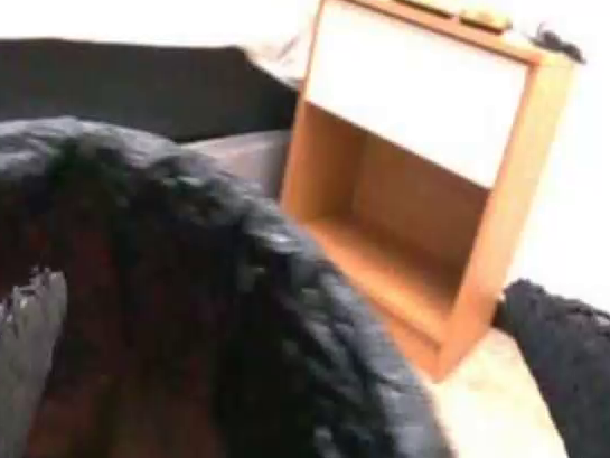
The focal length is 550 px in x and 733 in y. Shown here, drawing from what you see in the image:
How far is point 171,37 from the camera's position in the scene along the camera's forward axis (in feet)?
2.67

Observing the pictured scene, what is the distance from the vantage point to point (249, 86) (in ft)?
3.54

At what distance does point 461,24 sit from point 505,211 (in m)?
0.25

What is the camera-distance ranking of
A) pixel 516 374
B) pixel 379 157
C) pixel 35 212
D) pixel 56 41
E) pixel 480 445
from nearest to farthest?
pixel 35 212
pixel 56 41
pixel 480 445
pixel 516 374
pixel 379 157

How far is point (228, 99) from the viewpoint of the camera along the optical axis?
40.73 inches

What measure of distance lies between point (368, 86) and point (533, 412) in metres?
0.53

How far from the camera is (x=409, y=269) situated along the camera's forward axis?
116.0 centimetres

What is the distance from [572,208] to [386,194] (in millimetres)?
378

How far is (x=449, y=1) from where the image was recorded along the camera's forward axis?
38.23 inches

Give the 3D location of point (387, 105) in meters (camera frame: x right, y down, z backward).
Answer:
(0.140, -0.158, -0.987)

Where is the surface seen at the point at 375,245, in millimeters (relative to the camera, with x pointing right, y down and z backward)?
(150, 30, -1212)

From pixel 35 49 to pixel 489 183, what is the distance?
68.9 cm

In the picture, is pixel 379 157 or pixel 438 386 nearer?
pixel 438 386

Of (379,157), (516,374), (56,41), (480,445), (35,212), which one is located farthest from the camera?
(379,157)

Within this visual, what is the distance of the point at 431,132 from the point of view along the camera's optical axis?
0.95 meters

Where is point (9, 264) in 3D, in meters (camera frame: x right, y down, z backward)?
(-0.132, 0.012, -0.230)

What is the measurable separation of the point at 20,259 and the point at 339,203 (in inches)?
42.63

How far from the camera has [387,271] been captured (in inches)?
44.39

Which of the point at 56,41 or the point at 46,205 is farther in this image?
the point at 56,41

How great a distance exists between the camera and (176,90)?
0.91 meters

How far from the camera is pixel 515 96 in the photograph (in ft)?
2.90

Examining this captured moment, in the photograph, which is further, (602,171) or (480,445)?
(602,171)

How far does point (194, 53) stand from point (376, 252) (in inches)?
19.93
